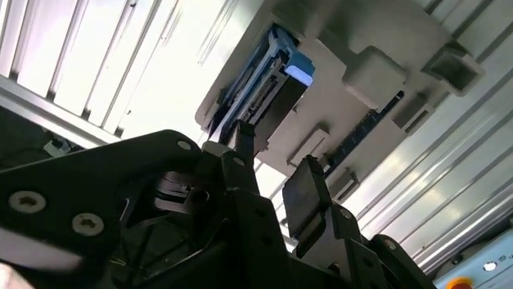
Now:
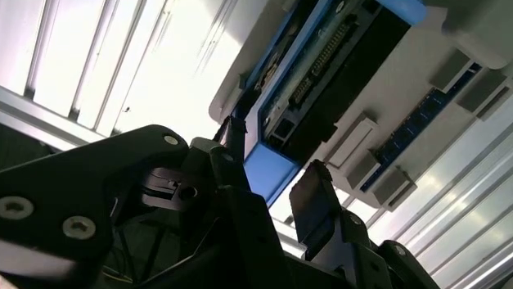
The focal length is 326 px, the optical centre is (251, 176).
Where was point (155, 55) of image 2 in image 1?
[154, 70]
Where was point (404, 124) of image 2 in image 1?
[351, 134]
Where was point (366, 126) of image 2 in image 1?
[320, 135]
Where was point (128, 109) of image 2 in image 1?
[129, 112]
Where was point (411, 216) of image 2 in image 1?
[360, 209]
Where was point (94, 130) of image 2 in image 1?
[101, 127]
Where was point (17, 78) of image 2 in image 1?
[42, 82]
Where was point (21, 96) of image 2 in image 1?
[44, 97]
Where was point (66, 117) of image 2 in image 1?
[79, 116]
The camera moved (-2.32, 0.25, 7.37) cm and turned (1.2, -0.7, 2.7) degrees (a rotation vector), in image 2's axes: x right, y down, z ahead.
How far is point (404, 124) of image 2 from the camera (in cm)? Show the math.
Same point in image 1: (351, 134)
Lens distortion: small
Without the rotation = (351, 134) rotated by (-1.2, 0.7, -2.7) degrees = (353, 136)
Parallax in x = 353 - 404 = -51 px
Pixels from centre = 353 - 251 = 102 px
Depth = (focal length * move right - pixels from centre * move ahead) / parallax = (326 * (-2.32) - 102 * 7.37) / (-51) = (-756.32 - 751.74) / (-51) = -1508.06 / (-51) = 29.6 cm
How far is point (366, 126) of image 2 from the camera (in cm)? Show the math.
Same point in image 1: (320, 135)
Lens distortion: small
Without the rotation = (320, 135) rotated by (-1.2, 0.7, -2.7) degrees = (322, 139)
Parallax in x = 322 - 366 = -44 px
Pixels from centre = 322 - 251 = 71 px
Depth = (focal length * move right - pixels from centre * move ahead) / parallax = (326 * (-2.32) - 71 * 7.37) / (-44) = (-756.32 - 523.27) / (-44) = -1279.59 / (-44) = 29.1 cm
